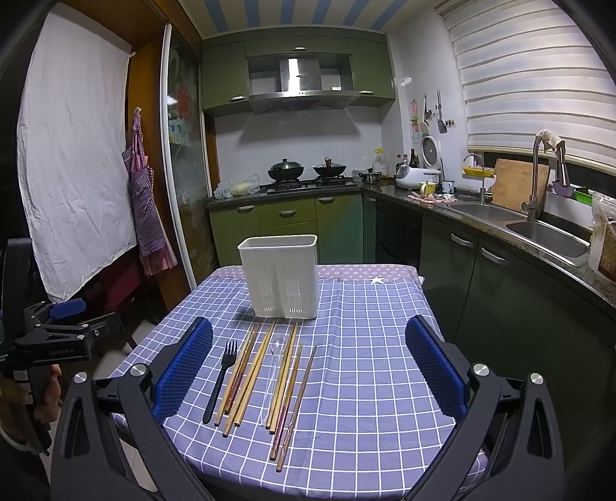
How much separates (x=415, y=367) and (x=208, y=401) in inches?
12.59

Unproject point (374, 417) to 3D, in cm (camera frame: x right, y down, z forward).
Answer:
(8.8, 21.0, 24.5)

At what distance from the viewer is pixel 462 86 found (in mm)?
1069

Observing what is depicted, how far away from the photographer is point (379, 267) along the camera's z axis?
656 millimetres

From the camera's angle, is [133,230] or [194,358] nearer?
[194,358]

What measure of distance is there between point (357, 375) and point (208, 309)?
1.235ft

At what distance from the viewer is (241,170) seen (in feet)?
7.208

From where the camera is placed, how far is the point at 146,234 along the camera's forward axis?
1186 mm

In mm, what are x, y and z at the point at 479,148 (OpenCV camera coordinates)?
(1145, -700, 1140)

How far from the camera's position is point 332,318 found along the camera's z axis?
45.7 cm

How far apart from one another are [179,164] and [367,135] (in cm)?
184.1

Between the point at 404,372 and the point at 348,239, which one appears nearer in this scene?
the point at 404,372

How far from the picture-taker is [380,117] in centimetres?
214.5

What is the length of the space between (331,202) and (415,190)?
0.681 metres

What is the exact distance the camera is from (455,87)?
1104 millimetres

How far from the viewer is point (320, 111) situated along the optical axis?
2.081m

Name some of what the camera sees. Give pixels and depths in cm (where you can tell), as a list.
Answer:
- clear plastic spoon [273,370]
- sink [547,235]
- apron [148,216]: 115.4 cm
- white utensil holder [280,277]: 43.5 cm
- checked tablecloth [366,366]: 33.3 cm
- black fork [220,380]: 32.3 cm

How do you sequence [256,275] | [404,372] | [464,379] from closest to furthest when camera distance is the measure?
[464,379] < [404,372] < [256,275]
